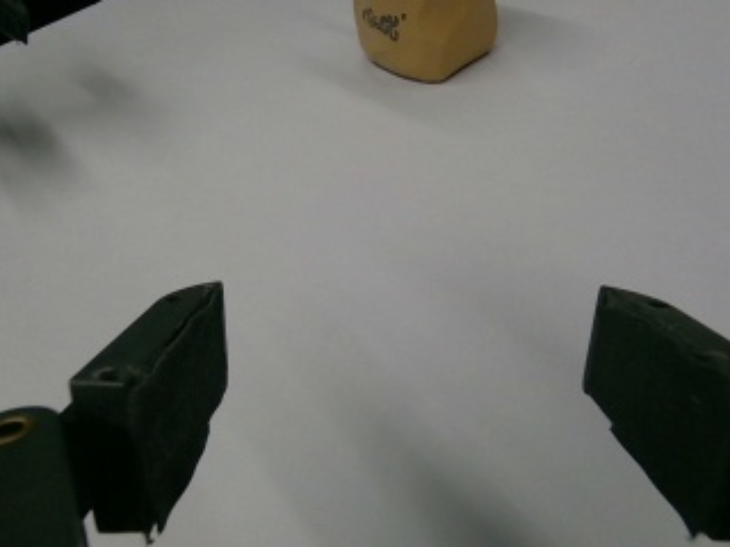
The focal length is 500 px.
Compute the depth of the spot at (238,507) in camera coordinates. 0.152 m
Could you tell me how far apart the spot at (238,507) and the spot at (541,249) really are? 0.141 m
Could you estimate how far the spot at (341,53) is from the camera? 0.334 m
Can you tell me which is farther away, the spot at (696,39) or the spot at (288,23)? the spot at (288,23)
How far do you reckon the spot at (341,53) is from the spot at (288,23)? 0.081 m
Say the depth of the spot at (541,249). 0.193 m
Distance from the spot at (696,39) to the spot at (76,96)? 0.415 m
